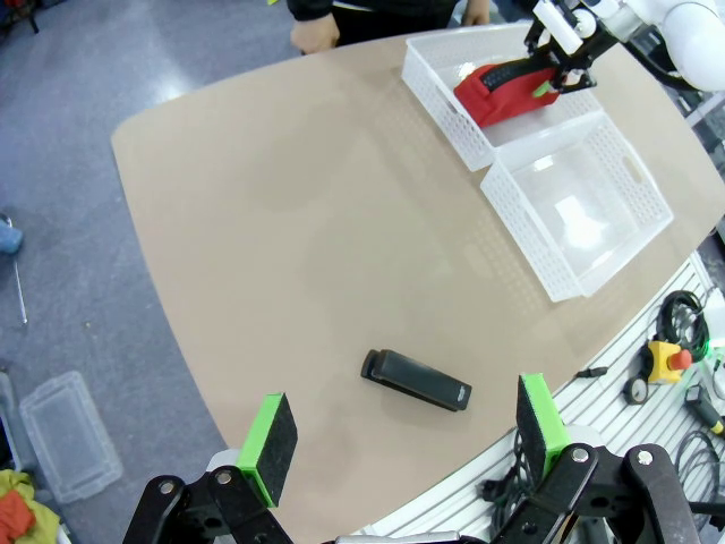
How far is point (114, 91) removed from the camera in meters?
1.523

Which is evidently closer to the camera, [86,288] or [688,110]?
[86,288]

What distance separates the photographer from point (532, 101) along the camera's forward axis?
587 mm

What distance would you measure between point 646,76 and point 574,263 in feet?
2.293

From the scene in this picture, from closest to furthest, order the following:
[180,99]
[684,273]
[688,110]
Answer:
[180,99]
[684,273]
[688,110]

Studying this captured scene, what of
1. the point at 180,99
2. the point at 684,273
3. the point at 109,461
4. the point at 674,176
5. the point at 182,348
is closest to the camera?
the point at 182,348

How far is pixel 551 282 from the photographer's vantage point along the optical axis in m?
0.507

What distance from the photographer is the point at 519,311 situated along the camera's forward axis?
50.9 cm

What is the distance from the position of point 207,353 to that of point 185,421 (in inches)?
38.55

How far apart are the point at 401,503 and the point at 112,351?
1229 millimetres

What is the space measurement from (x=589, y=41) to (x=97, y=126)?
72.24 inches

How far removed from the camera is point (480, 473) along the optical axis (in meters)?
0.567

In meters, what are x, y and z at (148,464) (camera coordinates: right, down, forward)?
(-0.714, 0.616, 1.143)

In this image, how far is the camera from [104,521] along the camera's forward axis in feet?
3.392

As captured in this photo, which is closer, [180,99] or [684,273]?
[180,99]

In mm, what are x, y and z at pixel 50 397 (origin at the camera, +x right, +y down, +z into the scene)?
(-1115, 421, 1118)

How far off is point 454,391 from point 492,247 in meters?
0.207

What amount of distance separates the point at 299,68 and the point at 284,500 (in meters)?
0.575

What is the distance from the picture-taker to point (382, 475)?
417mm

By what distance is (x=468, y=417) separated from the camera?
0.454 meters

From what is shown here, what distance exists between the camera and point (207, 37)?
5.512 feet

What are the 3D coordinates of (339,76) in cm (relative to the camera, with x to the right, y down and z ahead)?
(-3.7, -30.3, 56.5)

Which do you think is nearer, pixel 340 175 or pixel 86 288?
pixel 340 175
